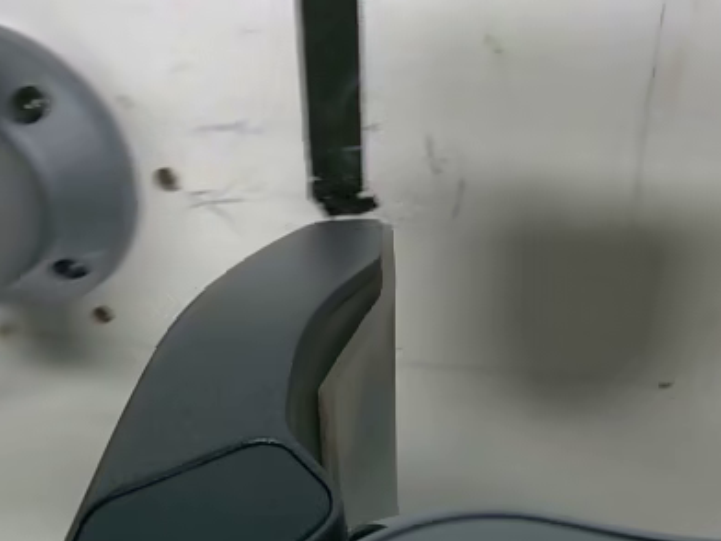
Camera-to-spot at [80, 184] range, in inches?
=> Around 10.1 inches
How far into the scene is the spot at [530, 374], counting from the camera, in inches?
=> Around 11.1 inches
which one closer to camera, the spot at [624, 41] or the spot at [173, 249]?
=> The spot at [624, 41]
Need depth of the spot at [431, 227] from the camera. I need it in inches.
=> Around 10.2 inches
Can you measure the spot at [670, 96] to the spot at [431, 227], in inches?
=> Around 3.5 inches
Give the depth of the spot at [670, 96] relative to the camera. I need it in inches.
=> Around 9.0 inches
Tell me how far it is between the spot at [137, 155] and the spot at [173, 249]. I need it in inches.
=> Around 1.5 inches
